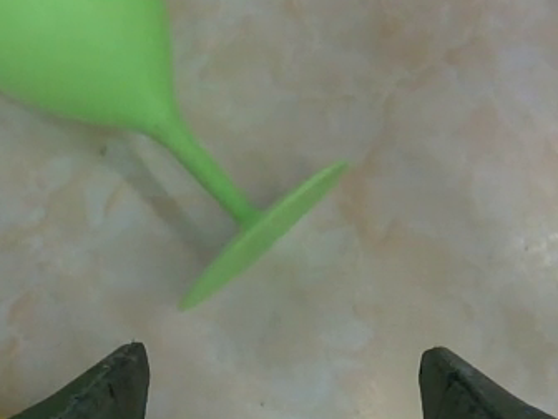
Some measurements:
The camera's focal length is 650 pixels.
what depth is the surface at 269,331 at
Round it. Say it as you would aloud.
twenty-five centimetres

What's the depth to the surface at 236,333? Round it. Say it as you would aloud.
twenty-five centimetres

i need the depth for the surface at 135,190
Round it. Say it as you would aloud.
twenty-six centimetres

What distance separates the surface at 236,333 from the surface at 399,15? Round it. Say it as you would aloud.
fifteen centimetres

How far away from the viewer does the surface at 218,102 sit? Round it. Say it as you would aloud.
twenty-seven centimetres

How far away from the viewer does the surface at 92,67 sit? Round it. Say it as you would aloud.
twenty-one centimetres

